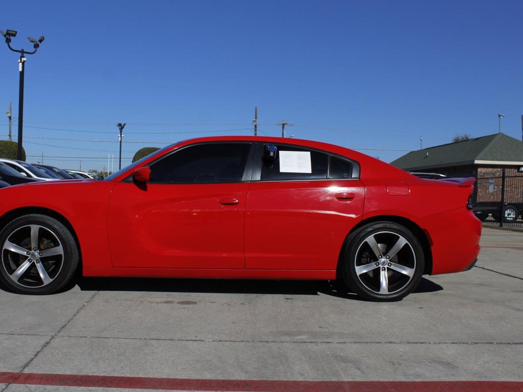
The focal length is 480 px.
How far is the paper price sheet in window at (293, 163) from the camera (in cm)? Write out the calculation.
Edge pixels: (279, 162), (311, 162)
Physical size: about 30.9 cm
Size in the image = 311 - 279 = 32 px
Depth = focal length * physical size / size in the image = 480 * 30.9 / 32 = 463.5 cm
